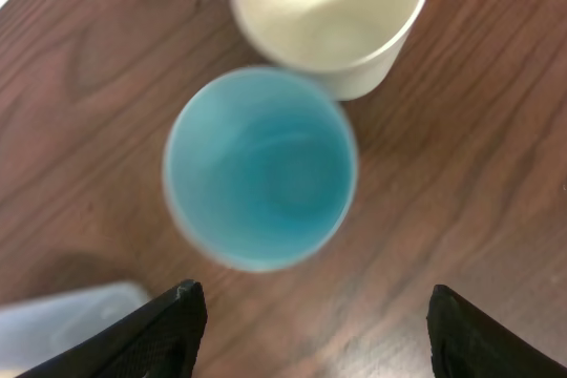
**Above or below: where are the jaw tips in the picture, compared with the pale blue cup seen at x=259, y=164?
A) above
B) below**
B

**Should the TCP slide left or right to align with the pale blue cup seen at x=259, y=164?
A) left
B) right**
A

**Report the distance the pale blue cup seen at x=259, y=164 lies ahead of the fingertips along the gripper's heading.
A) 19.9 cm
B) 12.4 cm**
B

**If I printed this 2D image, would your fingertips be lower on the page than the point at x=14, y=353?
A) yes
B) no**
B

